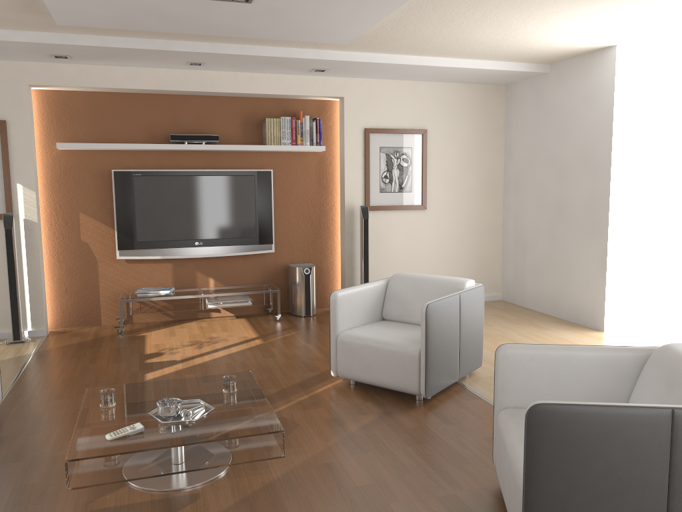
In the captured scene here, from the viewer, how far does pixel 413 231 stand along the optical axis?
6659 mm

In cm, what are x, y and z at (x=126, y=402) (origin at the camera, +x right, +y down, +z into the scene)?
(-109, 74, 300)

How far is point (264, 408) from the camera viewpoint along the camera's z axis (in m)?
2.90

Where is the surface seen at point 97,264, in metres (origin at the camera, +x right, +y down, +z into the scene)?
(-2.43, 0.08, 5.90)

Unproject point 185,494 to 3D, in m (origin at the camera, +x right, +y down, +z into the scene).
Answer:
(-0.71, 1.08, 2.68)

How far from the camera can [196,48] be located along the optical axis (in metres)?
4.98

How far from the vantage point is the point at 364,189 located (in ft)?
21.1

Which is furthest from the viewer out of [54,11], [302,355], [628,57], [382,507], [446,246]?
[446,246]

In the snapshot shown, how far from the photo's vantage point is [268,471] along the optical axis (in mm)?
2884

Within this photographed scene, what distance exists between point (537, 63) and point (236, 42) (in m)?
3.05

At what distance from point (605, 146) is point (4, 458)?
5.18m

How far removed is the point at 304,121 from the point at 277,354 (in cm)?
259

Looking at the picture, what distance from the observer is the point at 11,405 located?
3791mm

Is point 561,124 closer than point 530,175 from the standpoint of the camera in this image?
Yes

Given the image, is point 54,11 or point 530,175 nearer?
point 54,11

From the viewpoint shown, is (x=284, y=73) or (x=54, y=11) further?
(x=284, y=73)

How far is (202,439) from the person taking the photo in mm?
2549

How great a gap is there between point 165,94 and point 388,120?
234 centimetres

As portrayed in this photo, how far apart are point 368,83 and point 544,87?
1.84 meters

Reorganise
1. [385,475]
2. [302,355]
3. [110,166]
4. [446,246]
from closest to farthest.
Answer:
[385,475] < [302,355] < [110,166] < [446,246]

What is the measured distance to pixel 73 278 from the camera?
5847 mm

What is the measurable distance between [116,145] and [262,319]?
224 centimetres

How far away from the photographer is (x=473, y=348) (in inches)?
165
